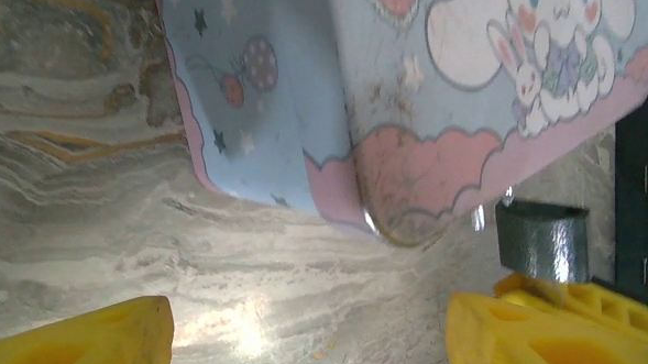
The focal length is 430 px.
Query: Give the straight-line distance between the light-blue cartoon-printed case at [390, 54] and the tool tip. [inches]
Result: About 2 inches.
